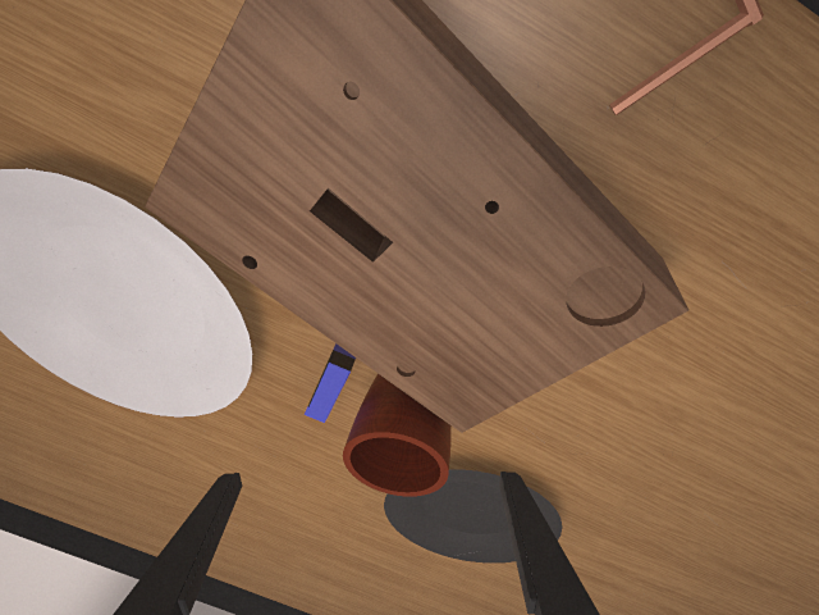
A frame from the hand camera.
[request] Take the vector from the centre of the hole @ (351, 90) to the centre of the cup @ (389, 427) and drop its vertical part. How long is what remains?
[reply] 21.5cm.
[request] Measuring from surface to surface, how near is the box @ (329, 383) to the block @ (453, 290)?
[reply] 3.9cm.
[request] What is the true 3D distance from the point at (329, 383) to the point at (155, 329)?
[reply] 13.9cm.
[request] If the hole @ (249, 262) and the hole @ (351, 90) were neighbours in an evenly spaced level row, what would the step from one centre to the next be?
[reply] 10.2cm.
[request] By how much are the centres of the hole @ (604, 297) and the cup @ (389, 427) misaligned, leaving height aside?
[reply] 16.3cm.
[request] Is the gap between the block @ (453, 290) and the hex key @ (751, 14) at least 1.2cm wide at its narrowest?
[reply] Yes.
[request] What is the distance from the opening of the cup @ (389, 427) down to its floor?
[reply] 6.0cm.
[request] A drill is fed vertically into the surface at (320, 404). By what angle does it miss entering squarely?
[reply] 0 deg.
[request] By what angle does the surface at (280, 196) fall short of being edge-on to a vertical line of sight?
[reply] 90 deg.
